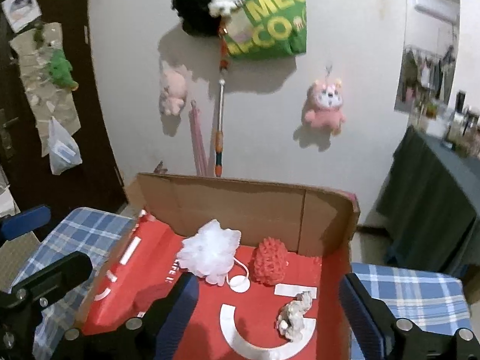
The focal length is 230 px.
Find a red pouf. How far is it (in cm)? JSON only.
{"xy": [270, 254], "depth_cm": 34.8}
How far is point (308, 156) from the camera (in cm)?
119.1
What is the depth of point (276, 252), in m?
0.35
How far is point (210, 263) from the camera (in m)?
0.33
